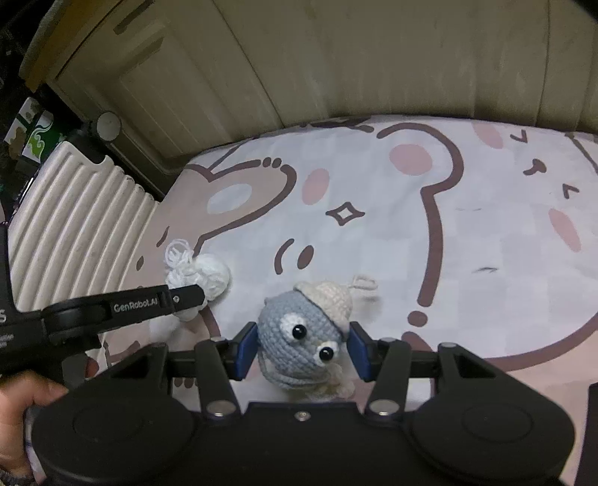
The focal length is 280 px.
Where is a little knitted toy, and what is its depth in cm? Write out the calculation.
Position in the image: (304, 323)
Edges: (258, 320), (346, 339)
Apparent span = √((346 − 258)² + (339 − 320)²) = 90 px
Real span ≈ 4.2 cm
Depth = focal length × real span / apparent span = 280 × 4.2 / 90 = 13.1 cm
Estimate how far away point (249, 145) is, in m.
0.357
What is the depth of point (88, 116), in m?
0.349
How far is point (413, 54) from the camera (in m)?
0.216
